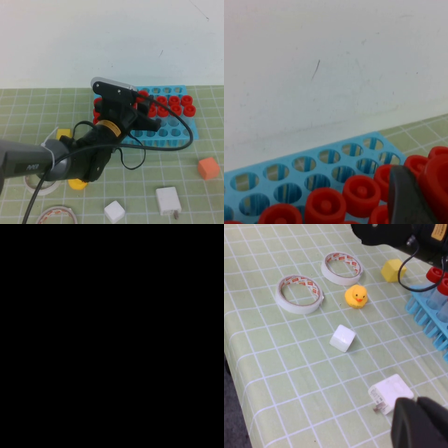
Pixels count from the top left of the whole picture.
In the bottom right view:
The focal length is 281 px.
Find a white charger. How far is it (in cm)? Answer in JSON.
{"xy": [391, 392], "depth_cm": 45.2}
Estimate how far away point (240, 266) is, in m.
0.597
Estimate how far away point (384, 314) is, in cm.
58.8
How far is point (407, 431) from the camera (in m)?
0.090
